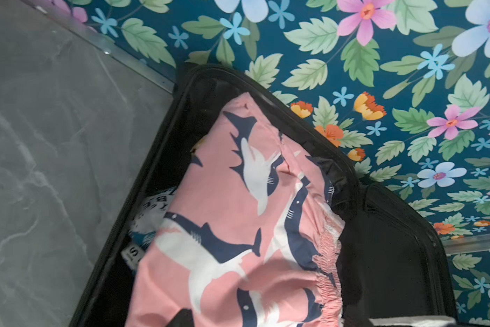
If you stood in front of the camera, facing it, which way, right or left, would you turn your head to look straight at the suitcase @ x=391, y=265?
left

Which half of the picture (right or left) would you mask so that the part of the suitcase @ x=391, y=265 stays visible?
left

